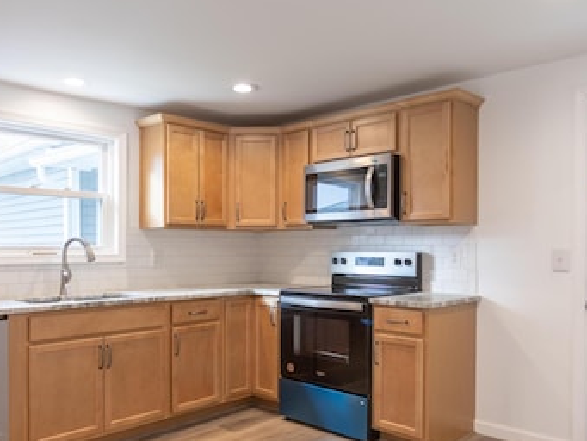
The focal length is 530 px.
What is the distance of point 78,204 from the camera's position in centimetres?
384

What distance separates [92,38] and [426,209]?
215cm

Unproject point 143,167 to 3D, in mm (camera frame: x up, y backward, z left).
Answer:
(394, -4098, 1152)

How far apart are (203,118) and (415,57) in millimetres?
1973

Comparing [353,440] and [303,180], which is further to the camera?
[303,180]

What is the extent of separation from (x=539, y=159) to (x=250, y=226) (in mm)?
2132

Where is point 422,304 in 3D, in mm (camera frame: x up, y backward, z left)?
(-489, -3084, -745)

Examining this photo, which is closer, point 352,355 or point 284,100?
point 352,355

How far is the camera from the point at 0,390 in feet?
8.74

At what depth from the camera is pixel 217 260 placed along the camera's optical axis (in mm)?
4624

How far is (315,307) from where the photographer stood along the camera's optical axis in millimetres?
3556

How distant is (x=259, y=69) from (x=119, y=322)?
177 cm

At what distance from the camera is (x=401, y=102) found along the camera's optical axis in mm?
3546

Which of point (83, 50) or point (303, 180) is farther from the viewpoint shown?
point (303, 180)

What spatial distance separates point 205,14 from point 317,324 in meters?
2.03

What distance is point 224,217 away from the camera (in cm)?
428

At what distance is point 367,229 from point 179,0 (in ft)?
7.39

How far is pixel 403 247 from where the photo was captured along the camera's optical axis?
12.7 ft

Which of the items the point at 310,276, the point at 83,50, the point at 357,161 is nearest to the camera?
the point at 83,50

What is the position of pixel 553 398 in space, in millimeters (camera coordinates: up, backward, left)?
(-1064, -3140, -1543)

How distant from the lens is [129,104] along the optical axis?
4032 millimetres

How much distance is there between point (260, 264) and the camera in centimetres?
494

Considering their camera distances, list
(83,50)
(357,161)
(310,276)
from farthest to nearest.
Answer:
(310,276), (357,161), (83,50)
